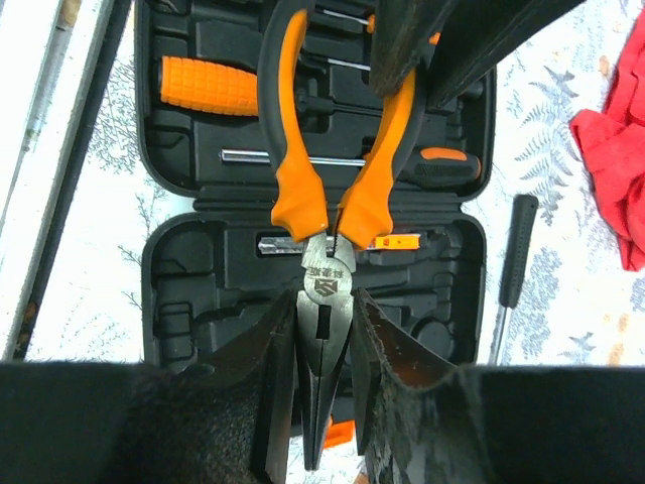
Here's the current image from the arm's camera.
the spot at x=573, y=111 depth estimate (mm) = 398
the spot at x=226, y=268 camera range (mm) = 234
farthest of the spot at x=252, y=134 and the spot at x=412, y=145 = spot at x=252, y=134
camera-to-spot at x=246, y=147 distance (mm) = 242
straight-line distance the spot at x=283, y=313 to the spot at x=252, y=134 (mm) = 159
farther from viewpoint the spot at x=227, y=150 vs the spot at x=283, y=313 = spot at x=227, y=150
